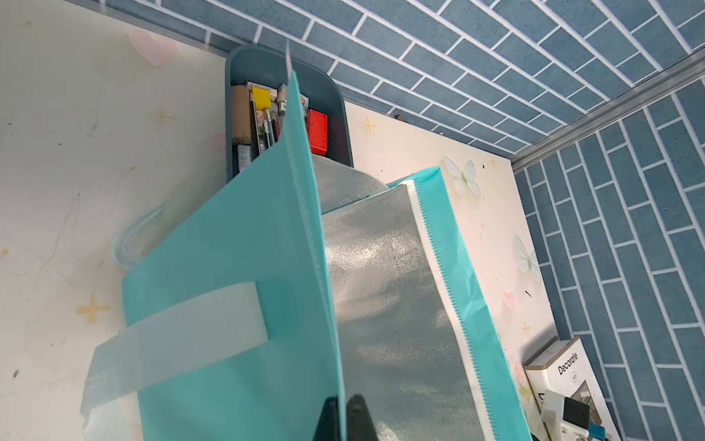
> Which one is more in the foreground, point <21, 211> or point <553, 98>? Return JSON.
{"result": "point <21, 211>"}
> Which one is more in the foreground, point <63, 229> or point <610, 347>? Return JSON.
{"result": "point <63, 229>"}
> Which one is more in the foreground, point <96, 263> or point <488, 180>? Return JSON.
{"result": "point <96, 263>"}
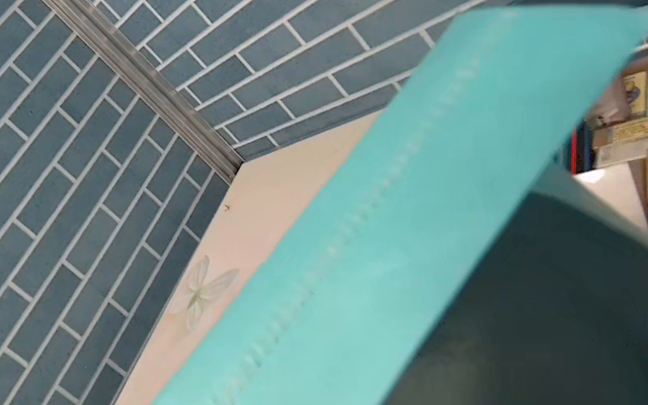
> Which one is more in the foreground, point <243, 80> or point <602, 14>? Return JSON.
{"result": "point <602, 14>"}
> Which one is more in the foreground, point <144, 17> or point <417, 132>? Return JSON.
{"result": "point <417, 132>"}
> Which one is more in the foreground, point <382, 291> or point <15, 356>? Return JSON.
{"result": "point <382, 291>"}
